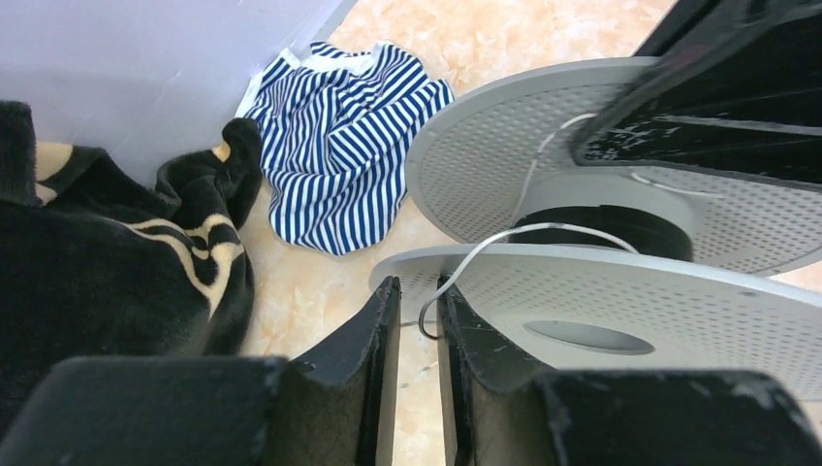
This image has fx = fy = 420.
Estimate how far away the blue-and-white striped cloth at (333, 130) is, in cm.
46.6
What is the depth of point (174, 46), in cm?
40.7
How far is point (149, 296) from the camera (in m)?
0.298
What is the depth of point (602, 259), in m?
0.117
